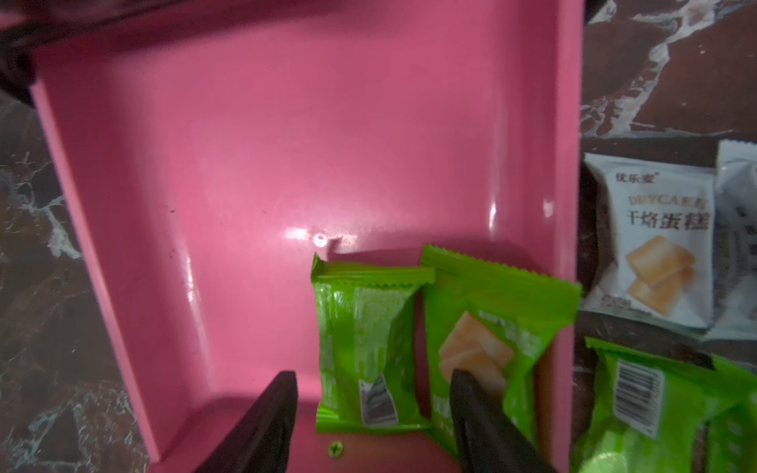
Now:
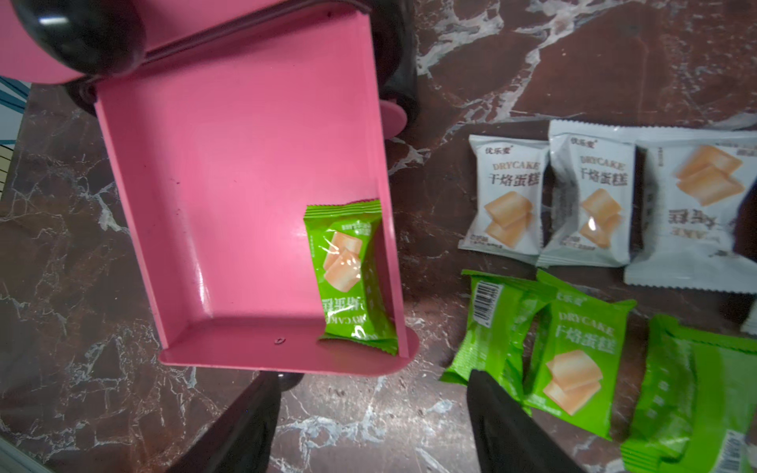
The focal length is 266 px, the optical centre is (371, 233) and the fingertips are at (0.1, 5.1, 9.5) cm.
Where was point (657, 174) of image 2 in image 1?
out of view
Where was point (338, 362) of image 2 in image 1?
out of view
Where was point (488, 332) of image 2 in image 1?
[652, 444]
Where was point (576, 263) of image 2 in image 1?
[750, 338]
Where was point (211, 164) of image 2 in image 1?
[227, 185]
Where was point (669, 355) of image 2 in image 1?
out of view
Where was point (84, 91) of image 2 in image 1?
[10, 64]
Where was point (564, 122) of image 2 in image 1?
[740, 144]
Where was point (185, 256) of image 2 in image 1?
[184, 318]
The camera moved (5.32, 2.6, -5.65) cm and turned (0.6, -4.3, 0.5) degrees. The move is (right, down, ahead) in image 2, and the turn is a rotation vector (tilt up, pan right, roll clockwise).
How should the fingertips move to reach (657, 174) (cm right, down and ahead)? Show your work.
Match in image 1: out of view, so can't triangulate
Depth by eye ~ 14.8 cm
Right of the camera ~ 16.0 cm
Down from the camera ~ -3.0 cm
Offset = (right, down, depth) - fingertips = (16.0, -3.0, 14.8) - (0.1, 5.1, 9.5) = (15.9, -8.1, 5.3) cm
Would the fingertips close on that exact spot? no
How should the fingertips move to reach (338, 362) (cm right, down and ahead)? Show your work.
Match in image 1: out of view, so can't triangulate
Depth by eye ~ 14.6 cm
Right of the camera ~ -1.8 cm
Down from the camera ~ 6.6 cm
Offset = (right, down, depth) - fingertips = (-1.8, 6.6, 14.6) - (0.1, 5.1, 9.5) = (-1.9, 1.5, 5.1) cm
Would the fingertips close on that exact spot? no
